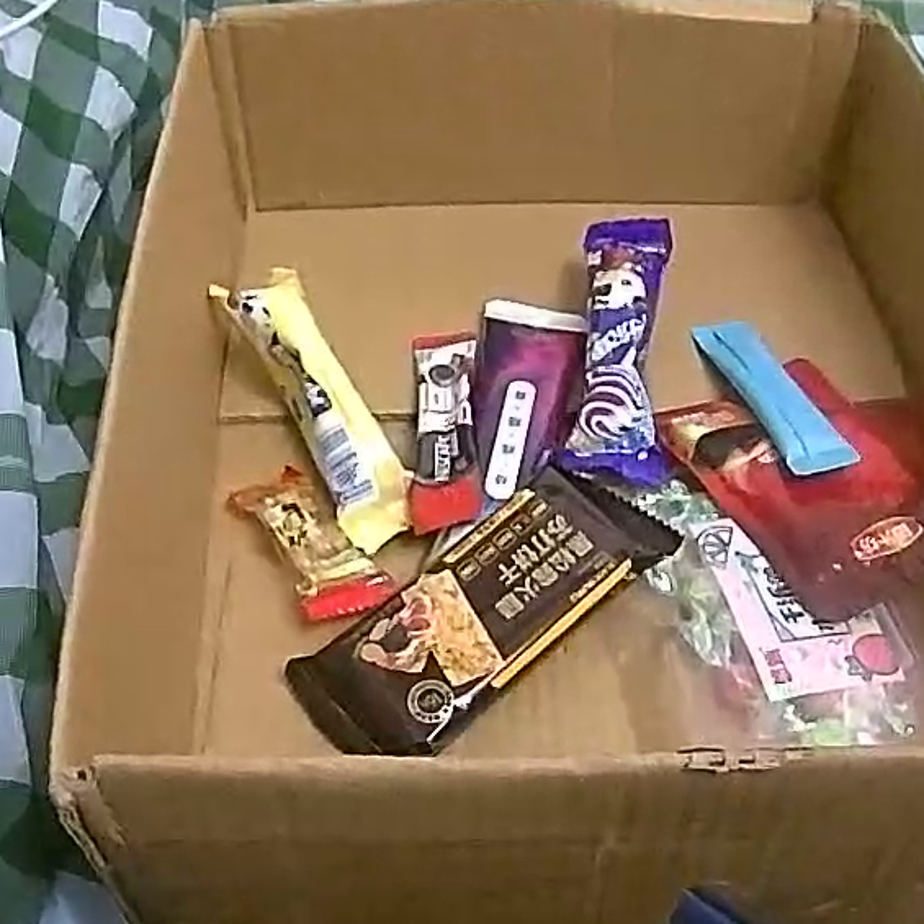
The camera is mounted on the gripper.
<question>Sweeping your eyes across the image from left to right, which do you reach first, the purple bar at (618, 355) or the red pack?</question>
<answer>the purple bar</answer>
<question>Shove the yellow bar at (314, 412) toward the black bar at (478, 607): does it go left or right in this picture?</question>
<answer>right</answer>
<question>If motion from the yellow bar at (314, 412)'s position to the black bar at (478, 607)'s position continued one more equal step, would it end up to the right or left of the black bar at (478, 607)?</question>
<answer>right</answer>
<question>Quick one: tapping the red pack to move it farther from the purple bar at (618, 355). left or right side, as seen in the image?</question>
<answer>left</answer>
